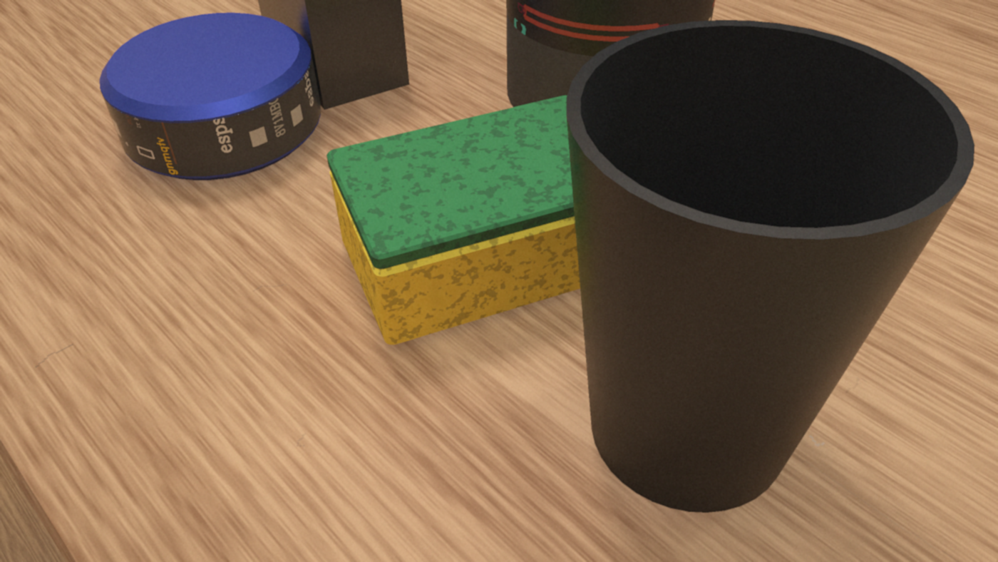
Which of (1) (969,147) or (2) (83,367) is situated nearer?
(1) (969,147)

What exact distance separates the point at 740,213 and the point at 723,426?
66mm

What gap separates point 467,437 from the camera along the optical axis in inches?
9.76

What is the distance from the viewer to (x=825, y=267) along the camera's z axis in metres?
0.151

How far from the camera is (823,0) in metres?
0.451

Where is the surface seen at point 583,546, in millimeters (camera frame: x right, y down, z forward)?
(22, 70, 222)

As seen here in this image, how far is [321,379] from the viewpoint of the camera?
265 millimetres

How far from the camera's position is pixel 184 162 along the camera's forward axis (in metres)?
0.330

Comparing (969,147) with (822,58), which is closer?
(969,147)

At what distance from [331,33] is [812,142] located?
22.2 centimetres

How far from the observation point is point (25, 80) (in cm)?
40.1

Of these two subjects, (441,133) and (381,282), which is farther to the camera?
(441,133)

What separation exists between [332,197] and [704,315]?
0.201 metres

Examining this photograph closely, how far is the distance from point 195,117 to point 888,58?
9.45 inches

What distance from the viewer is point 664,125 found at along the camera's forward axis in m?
0.215

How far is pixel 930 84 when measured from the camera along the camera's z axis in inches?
7.12

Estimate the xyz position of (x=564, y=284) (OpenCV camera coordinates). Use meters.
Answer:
(0.022, 0.001, 0.285)
